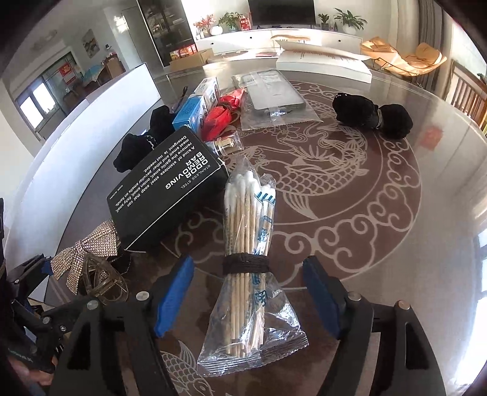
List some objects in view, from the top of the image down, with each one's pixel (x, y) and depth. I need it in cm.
white book: [298, 57]; 30.3 cm
phone case in packaging: [269, 99]; 22.5 cm
blue and white box: [193, 114]; 18.2 cm
red plastic package: [219, 117]; 19.4 cm
black fabric bundle: [394, 122]; 15.5 cm
small glass bottle: [223, 146]; 17.8 cm
black fabric bundle: [134, 148]; 18.5 cm
black cardboard box: [154, 198]; 12.9 cm

